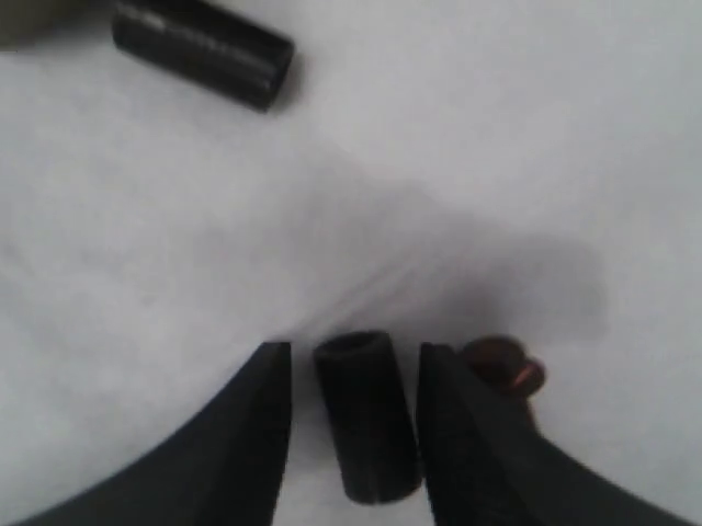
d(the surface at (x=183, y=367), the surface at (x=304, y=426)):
31 millimeters
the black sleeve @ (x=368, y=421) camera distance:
112 millimeters
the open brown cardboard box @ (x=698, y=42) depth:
not visible
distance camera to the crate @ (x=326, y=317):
not in frame
